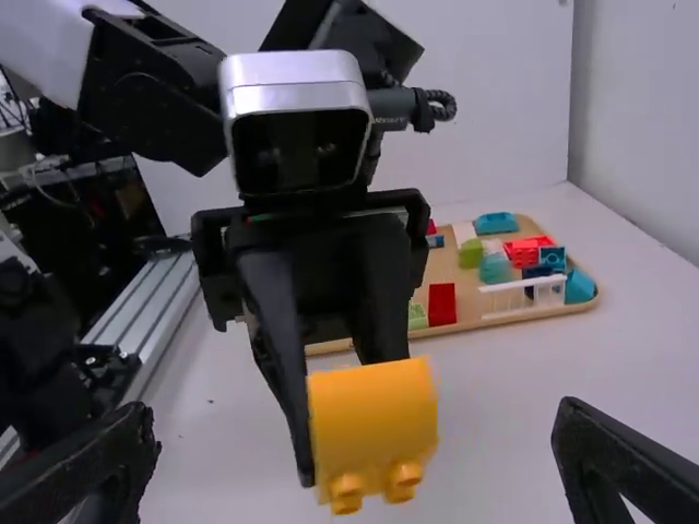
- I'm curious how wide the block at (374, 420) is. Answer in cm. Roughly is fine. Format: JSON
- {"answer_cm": 3}
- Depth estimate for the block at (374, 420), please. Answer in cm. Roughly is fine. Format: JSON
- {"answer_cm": 10}
